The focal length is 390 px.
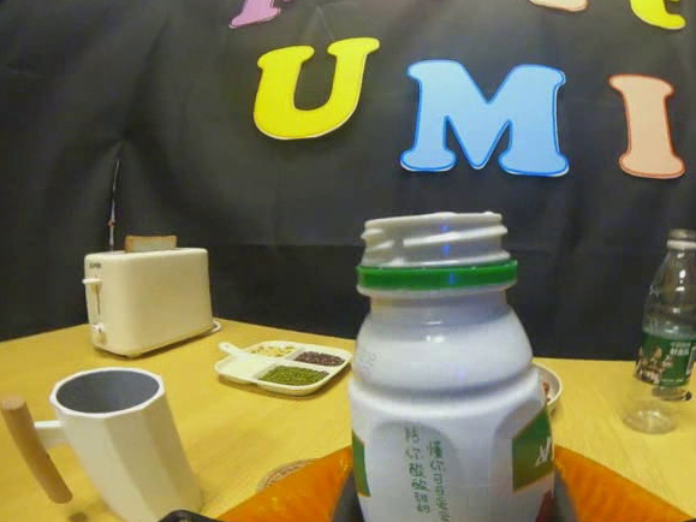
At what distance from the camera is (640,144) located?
0.605 metres

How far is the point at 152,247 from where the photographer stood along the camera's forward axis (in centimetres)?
64.8

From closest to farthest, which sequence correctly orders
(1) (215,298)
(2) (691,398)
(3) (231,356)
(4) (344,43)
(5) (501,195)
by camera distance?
(2) (691,398) → (3) (231,356) → (5) (501,195) → (4) (344,43) → (1) (215,298)

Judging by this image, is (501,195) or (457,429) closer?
(457,429)

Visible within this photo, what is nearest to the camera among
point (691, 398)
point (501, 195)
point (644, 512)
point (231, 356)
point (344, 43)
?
point (644, 512)

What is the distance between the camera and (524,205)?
2.291ft

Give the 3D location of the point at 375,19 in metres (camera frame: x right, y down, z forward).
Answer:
(0.014, -0.689, 0.815)

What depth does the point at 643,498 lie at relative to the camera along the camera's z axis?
0.067 meters

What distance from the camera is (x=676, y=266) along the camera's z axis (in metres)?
0.252

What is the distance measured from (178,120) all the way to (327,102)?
514 millimetres

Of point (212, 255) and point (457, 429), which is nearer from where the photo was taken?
point (457, 429)

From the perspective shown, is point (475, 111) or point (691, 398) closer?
point (691, 398)

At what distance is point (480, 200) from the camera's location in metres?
0.731

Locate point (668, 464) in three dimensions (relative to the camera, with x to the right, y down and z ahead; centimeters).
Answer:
(23.4, 18.2, 18.7)

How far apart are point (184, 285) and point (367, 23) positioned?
0.796m

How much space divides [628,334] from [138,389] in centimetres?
80.1

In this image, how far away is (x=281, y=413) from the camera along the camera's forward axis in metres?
0.375

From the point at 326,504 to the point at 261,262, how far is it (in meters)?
0.858

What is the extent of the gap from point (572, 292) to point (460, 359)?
714 mm

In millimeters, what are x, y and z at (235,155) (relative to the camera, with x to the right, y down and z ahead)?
(-304, -305, 959)

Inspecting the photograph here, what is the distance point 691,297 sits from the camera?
24.0 cm

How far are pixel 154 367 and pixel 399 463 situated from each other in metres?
0.572

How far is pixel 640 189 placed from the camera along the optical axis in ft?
2.002
